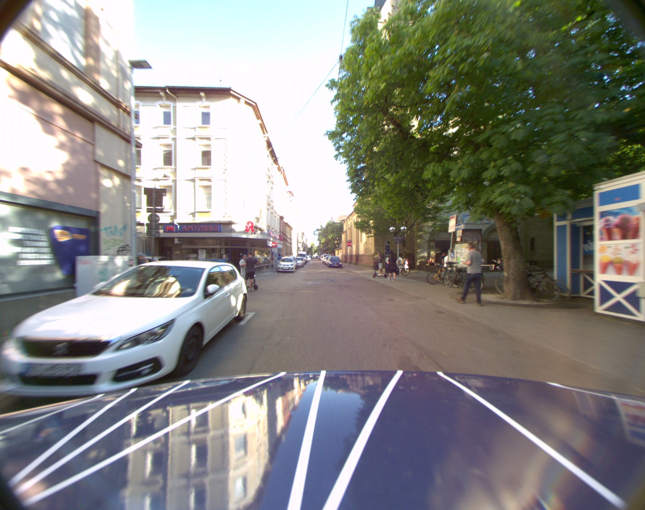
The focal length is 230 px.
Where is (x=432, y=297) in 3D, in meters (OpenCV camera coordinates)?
(4.21, 1.54, 8.80)

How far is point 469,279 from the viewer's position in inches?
258

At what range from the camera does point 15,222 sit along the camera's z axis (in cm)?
434

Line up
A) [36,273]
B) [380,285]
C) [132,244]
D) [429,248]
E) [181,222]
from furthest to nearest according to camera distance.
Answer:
[429,248] → [181,222] → [380,285] → [132,244] → [36,273]

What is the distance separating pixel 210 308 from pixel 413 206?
454 inches

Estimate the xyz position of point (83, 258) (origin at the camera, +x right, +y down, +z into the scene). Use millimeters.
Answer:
(-5940, 33, 5606)

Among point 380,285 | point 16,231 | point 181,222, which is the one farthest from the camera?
point 181,222

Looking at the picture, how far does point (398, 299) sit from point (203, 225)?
16.7 meters

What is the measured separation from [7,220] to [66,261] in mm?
1255

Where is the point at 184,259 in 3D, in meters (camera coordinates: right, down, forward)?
(-11.52, 0.16, 18.71)

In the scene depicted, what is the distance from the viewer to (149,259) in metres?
8.48

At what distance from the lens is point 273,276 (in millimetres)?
18788

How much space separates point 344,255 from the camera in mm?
49266

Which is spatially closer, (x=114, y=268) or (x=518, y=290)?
(x=114, y=268)

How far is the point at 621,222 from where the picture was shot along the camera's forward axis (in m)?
4.77

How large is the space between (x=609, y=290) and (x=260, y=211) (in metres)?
23.0

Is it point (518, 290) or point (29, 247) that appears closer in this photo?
point (29, 247)

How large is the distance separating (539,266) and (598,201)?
2558 centimetres

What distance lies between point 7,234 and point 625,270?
12.2m

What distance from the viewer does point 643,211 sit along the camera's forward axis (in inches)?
174

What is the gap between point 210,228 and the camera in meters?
17.2

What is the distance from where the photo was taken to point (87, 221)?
561cm
